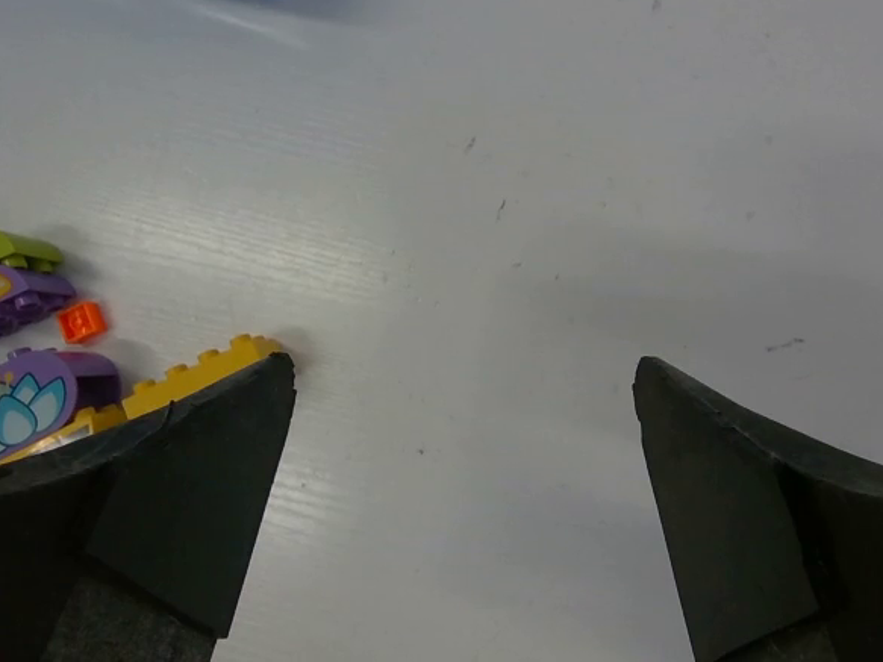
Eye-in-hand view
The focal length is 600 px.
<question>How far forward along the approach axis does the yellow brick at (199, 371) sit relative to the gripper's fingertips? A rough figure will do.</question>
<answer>6 centimeters.</answer>
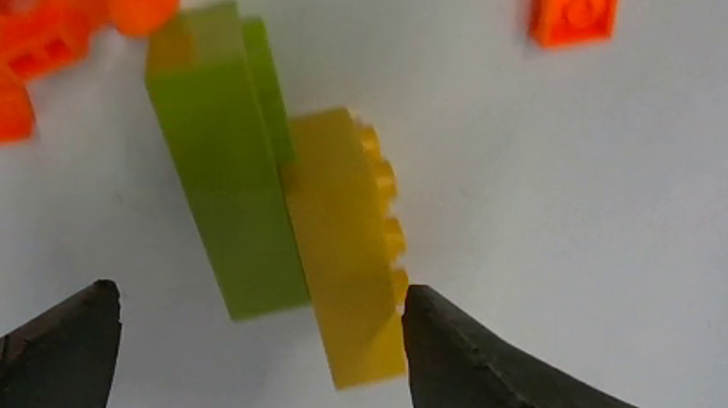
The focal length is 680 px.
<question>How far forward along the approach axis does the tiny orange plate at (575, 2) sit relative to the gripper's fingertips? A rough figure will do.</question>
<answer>5 centimeters.</answer>
